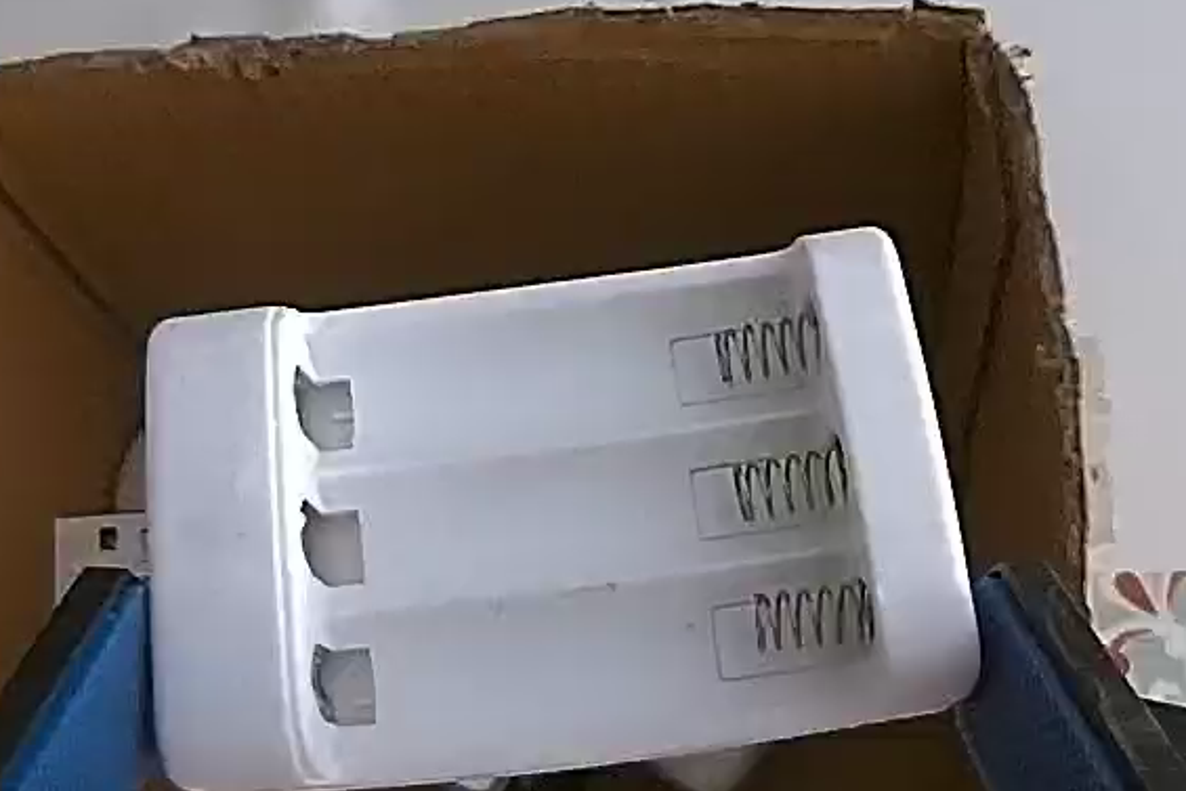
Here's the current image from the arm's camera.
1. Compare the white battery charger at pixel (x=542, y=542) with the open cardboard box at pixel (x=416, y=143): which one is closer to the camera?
the white battery charger
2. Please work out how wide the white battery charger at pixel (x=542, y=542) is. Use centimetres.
around 4.6 centimetres
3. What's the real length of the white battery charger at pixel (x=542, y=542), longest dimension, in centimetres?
around 7.2 centimetres
